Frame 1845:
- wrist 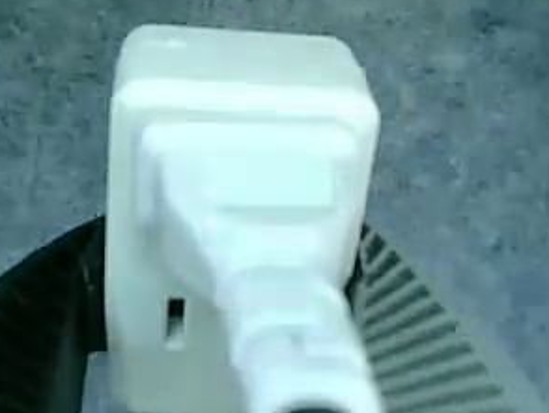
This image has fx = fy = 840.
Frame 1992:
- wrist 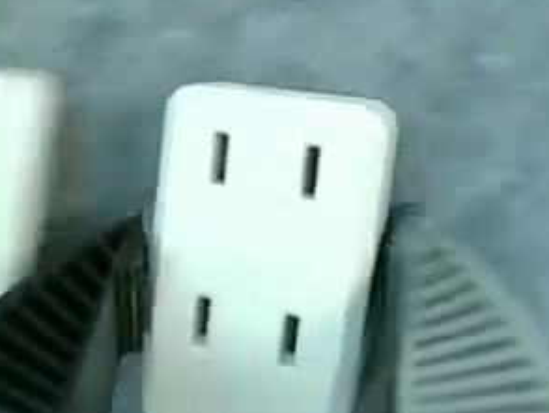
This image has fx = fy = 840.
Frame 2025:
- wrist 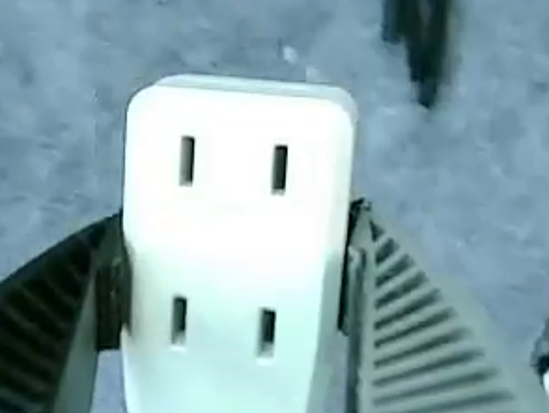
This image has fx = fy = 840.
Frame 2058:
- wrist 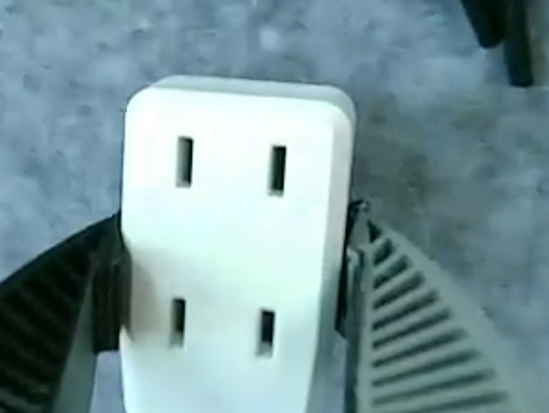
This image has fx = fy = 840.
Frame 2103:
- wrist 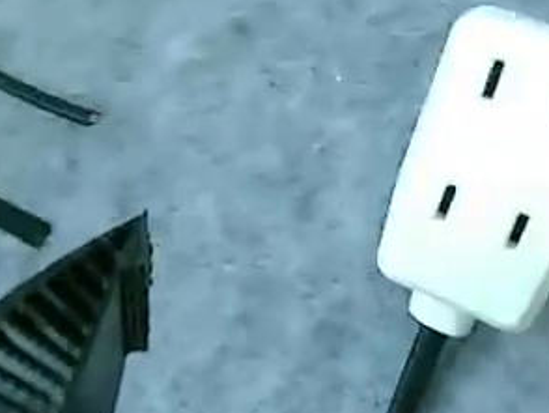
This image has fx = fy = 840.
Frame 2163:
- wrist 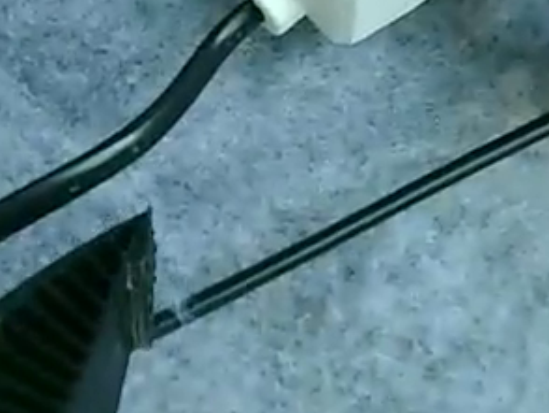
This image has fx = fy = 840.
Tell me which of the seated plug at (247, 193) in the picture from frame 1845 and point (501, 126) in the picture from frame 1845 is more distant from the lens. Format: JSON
{"value": "point (501, 126) in the picture from frame 1845"}
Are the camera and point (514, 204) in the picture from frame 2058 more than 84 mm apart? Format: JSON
{"value": true}
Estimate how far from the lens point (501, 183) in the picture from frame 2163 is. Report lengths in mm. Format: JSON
{"value_mm": 154}
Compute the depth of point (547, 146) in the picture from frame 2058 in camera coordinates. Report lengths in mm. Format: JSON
{"value_mm": 133}
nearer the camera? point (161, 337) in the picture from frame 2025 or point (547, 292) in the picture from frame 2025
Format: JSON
{"value": "point (161, 337) in the picture from frame 2025"}
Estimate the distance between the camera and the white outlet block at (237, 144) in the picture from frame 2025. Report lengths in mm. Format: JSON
{"value_mm": 117}
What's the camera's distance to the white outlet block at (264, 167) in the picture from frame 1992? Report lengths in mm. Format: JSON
{"value_mm": 112}
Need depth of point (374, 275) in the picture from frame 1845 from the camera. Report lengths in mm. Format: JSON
{"value_mm": 116}
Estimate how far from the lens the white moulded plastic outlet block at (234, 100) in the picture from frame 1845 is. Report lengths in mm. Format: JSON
{"value_mm": 102}
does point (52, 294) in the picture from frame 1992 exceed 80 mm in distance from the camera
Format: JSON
{"value": true}
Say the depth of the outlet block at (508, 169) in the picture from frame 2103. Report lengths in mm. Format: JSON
{"value_mm": 142}
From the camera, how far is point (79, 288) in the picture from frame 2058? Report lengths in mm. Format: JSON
{"value_mm": 112}
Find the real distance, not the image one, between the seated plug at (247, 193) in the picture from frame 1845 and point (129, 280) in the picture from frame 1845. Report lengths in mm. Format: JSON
{"value_mm": 23}
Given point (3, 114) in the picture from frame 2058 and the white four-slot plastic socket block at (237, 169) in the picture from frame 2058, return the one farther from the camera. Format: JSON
{"value": "point (3, 114) in the picture from frame 2058"}
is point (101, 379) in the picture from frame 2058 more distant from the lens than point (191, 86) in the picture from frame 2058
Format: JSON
{"value": true}
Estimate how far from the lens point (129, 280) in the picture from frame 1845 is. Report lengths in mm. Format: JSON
{"value_mm": 114}
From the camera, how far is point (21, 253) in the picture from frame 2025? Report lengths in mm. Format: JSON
{"value_mm": 229}
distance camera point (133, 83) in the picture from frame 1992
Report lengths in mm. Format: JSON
{"value_mm": 126}
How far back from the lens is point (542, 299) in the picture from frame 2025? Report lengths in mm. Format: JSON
{"value_mm": 244}
